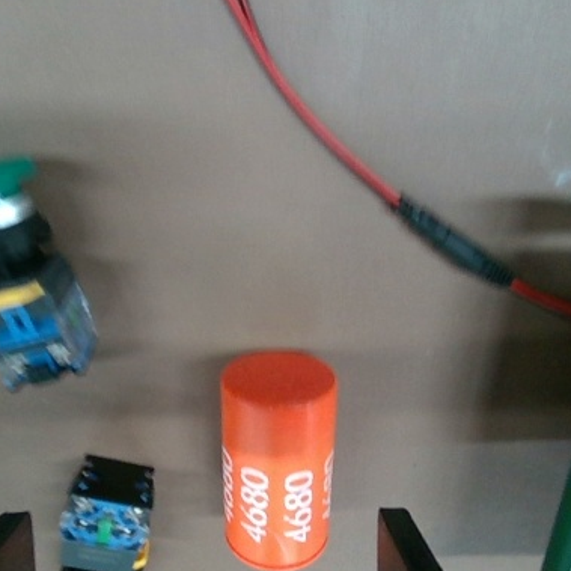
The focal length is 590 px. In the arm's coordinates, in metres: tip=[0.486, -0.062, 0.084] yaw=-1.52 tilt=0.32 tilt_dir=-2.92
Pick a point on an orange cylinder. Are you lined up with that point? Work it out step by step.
Orange cylinder: at (279, 393)
Going straight down, the gripper lands at: (208, 359)
Offset right in the picture ≈ 0.026 m
Offset up in the picture ≈ 0.004 m
Picture right, in the arm's axes = (cos(yaw), sin(yaw)) = (cos(-1.52), sin(-1.52)) = (0.051, -0.999)
Picture up, in the arm's axes = (-sin(yaw), cos(yaw)) = (0.999, 0.051)
Move = offset right * picture right + offset up * picture up = 0.026 * (0.051, -0.999) + 0.004 * (0.999, 0.051) = (0.005, -0.026) m
New position = tip + move = (0.486, -0.062) + (0.005, -0.026) = (0.491, -0.088) m
Distance to move = sqrt(0.005^2 + (-0.026)^2) = 0.026 m
Lined up (within 0.02 m)? 0.026 >= 0.02, so no
